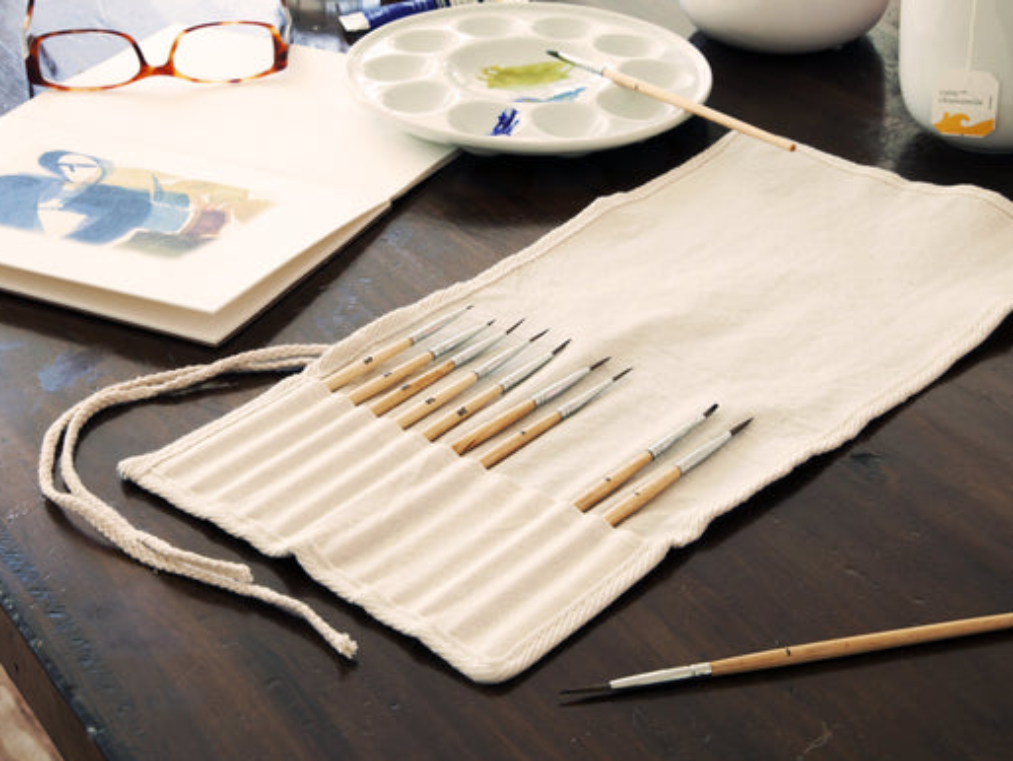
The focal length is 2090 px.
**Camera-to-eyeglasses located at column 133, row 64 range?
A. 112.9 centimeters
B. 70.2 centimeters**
A

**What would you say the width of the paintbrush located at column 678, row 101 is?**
0.5 centimeters

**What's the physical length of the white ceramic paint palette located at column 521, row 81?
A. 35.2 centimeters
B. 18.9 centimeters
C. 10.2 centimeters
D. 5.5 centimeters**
B

